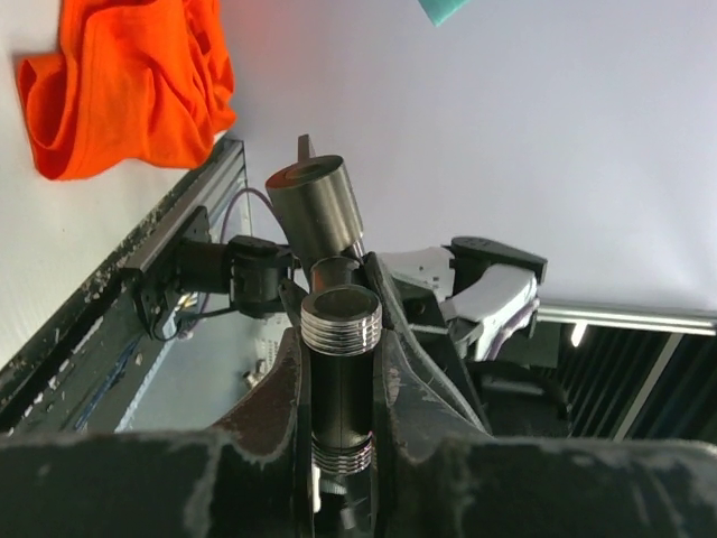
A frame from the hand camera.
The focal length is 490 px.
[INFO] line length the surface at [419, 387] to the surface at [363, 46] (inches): 28.0
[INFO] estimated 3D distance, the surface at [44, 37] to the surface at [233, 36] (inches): 16.6
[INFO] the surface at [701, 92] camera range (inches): 27.9
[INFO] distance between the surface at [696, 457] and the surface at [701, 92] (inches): 34.3
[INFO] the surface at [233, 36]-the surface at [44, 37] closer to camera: surface at [44, 37]
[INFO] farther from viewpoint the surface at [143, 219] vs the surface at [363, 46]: surface at [363, 46]
